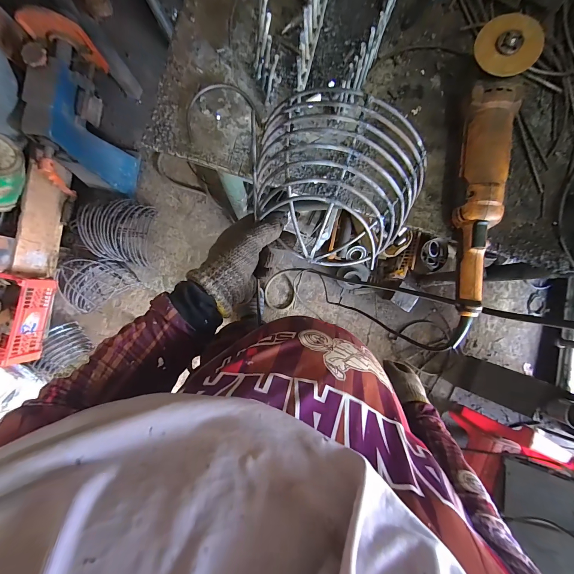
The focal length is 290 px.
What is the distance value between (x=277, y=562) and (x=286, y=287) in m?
1.18

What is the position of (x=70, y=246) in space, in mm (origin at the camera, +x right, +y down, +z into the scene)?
(-914, -168, 1252)

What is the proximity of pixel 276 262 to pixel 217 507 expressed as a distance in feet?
3.84

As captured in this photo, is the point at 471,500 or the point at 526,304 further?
the point at 526,304

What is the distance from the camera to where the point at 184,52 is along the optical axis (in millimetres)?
429

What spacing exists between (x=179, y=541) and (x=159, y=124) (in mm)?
471

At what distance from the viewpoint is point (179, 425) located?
188 mm

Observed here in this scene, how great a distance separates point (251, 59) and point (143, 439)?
502 mm

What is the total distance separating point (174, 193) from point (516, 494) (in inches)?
70.62

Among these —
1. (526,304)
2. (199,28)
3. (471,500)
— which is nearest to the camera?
(471,500)

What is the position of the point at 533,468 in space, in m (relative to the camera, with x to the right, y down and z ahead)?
(0.856, 0.632, 0.963)

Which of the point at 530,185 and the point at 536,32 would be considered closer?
the point at 536,32

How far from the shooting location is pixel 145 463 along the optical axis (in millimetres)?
165

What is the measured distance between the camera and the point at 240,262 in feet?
1.15

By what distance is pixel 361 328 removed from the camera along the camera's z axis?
131.8 centimetres

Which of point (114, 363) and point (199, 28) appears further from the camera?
point (199, 28)

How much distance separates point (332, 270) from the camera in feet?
4.12

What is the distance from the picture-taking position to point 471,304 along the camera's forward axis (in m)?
0.39

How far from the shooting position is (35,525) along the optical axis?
0.13m

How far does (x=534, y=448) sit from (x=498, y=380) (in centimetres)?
30.2

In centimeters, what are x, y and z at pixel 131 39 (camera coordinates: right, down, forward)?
(-68.7, -109.3, 132.5)

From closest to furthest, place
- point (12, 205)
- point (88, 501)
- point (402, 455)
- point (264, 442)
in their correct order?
point (88, 501), point (264, 442), point (402, 455), point (12, 205)

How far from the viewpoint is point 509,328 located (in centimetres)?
129.8
